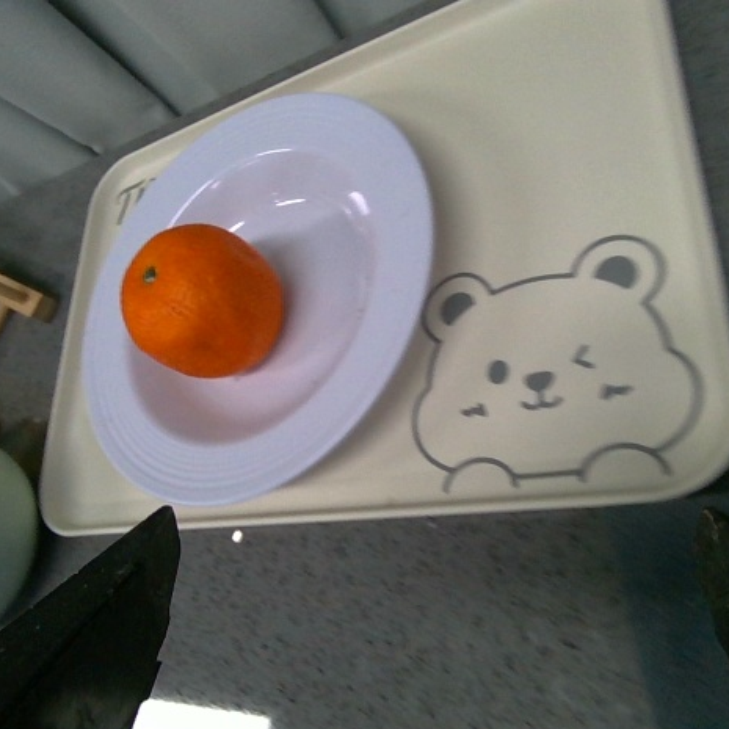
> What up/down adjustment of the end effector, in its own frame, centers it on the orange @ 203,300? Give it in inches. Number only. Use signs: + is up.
-1.6
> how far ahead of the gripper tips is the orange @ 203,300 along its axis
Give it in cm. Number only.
19.1
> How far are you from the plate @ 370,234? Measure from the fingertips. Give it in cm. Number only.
22.4
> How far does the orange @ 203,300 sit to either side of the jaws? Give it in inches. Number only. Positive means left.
+3.4
